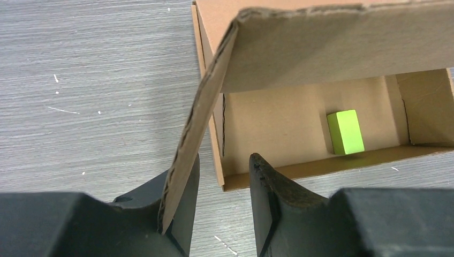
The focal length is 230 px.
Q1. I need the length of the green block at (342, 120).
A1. 50 millimetres.

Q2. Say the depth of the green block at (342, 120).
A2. 267 millimetres.

